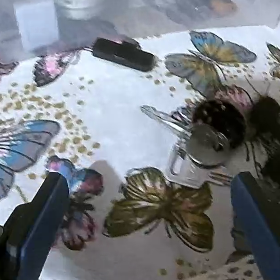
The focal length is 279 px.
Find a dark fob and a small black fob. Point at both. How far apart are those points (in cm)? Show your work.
Dark fob: at (211, 132), depth ≈ 15.2 cm
Small black fob: at (123, 55), depth ≈ 19.1 cm
Gap in the image plane ≈ 7.2 cm
Depth gap = 19.1 - 15.2 = 3.9 cm
Distance = √(gap in the image plane² + depth gap²) = √(7.2² + 3.9²) = 8.2 cm
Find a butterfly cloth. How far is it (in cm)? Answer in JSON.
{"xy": [105, 102], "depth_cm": 17.1}
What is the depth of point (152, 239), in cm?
12.1
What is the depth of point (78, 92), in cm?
17.3
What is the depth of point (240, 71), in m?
0.199
